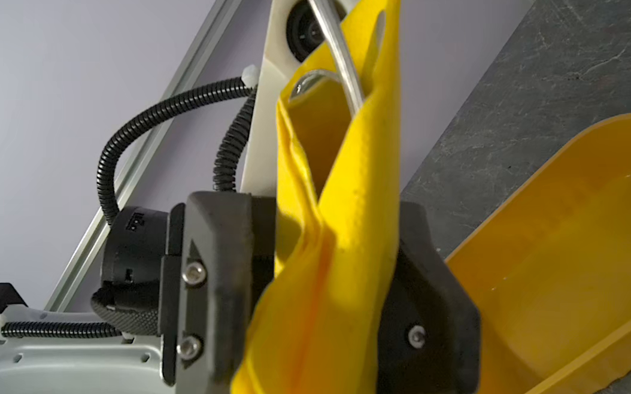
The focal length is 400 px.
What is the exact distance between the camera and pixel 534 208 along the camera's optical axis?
40.7cm

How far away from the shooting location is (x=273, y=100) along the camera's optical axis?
0.484ft

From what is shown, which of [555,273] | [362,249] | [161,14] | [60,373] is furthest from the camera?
[161,14]

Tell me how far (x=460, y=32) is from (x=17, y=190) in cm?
73.5

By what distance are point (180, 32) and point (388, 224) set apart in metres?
0.584

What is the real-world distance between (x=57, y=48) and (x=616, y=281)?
27.36 inches

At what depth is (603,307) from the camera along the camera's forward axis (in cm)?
34.7

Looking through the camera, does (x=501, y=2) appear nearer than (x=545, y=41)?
No

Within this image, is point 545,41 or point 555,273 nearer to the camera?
point 555,273

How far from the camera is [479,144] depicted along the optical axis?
0.597 meters

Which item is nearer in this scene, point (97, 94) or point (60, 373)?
point (60, 373)

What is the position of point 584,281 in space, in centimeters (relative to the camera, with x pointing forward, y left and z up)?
(37.1, -24.2, -7.3)

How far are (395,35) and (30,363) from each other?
325mm

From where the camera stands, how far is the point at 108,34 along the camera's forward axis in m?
0.569

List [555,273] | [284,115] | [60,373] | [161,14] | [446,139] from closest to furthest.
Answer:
[284,115], [60,373], [555,273], [161,14], [446,139]

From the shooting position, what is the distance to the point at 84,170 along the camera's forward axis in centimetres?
60.1

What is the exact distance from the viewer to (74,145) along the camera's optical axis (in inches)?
23.23

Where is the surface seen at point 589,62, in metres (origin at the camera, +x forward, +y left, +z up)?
(0.511, -0.324, 0.146)

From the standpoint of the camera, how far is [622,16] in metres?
0.510

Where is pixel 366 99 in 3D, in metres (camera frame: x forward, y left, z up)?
(0.101, -0.012, 0.022)

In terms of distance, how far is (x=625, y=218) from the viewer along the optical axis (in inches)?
14.68

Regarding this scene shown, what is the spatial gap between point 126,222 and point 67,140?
458mm

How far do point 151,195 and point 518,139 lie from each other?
53.6cm
